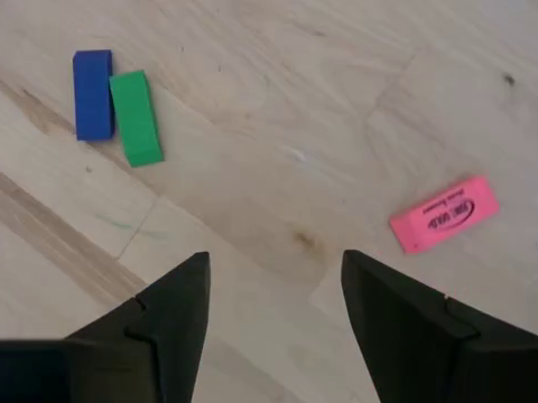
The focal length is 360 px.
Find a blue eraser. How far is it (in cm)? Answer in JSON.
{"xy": [93, 110], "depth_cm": 19.5}
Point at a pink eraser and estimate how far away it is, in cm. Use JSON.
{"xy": [466, 203], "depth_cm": 18.7}
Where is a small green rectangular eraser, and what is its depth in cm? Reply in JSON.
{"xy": [132, 106], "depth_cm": 19.3}
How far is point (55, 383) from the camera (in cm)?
3.5
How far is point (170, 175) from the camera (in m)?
0.20
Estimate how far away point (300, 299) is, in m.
0.20
